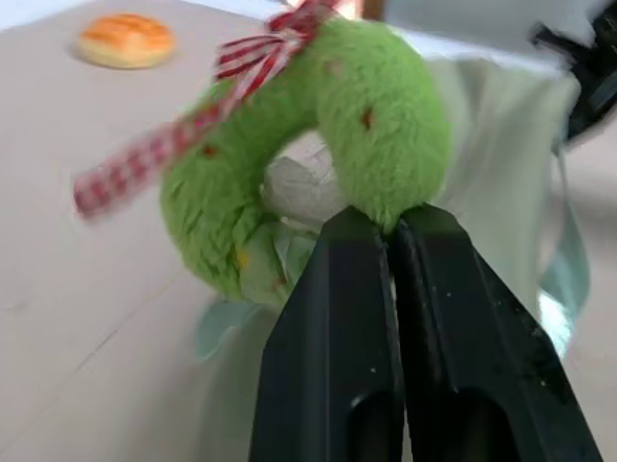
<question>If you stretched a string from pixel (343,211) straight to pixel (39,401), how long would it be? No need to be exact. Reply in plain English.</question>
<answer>A string stretched from pixel (343,211) to pixel (39,401) would measure 240 millimetres.</answer>
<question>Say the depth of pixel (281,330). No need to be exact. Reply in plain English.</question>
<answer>As far as I can tell, pixel (281,330) is 68 millimetres from the camera.</answer>
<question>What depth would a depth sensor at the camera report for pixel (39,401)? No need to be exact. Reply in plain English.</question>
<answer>The camera depth at pixel (39,401) is 271 millimetres.</answer>
